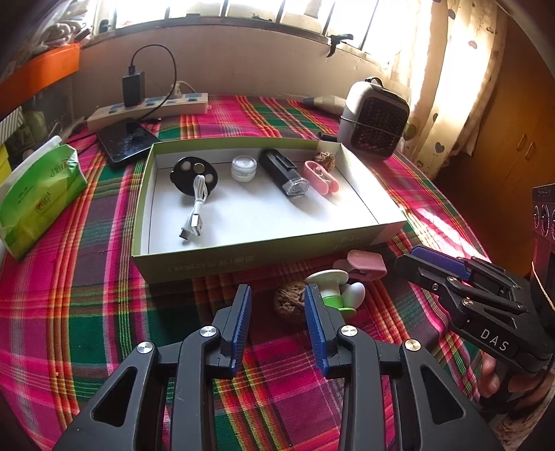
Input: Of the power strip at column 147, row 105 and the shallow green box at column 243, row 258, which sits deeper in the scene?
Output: the power strip
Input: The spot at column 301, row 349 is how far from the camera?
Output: about 132 mm
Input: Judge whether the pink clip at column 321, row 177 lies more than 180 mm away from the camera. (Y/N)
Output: Y
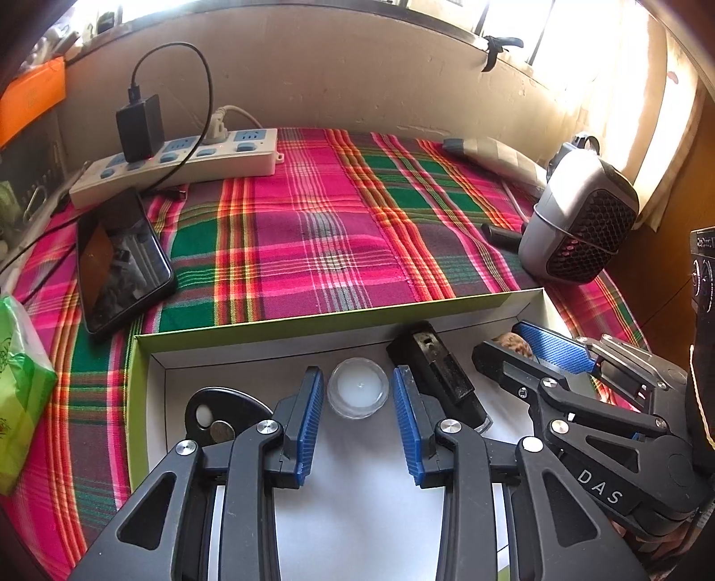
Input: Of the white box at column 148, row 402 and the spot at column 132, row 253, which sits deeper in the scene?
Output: the spot at column 132, row 253
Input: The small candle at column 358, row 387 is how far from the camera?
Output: about 119 mm
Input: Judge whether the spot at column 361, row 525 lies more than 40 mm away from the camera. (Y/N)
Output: Y
